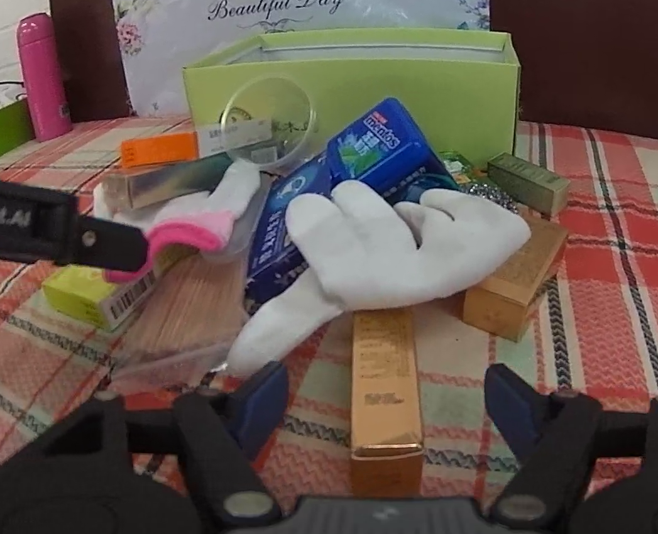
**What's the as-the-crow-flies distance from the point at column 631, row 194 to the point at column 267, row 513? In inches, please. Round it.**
about 14 inches

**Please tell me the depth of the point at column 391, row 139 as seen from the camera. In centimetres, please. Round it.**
about 25 centimetres

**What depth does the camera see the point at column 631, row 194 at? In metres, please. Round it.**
about 0.30 metres

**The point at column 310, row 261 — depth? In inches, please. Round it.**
about 8 inches

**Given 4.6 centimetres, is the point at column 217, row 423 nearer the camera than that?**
no

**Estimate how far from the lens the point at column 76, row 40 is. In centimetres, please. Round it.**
about 58 centimetres

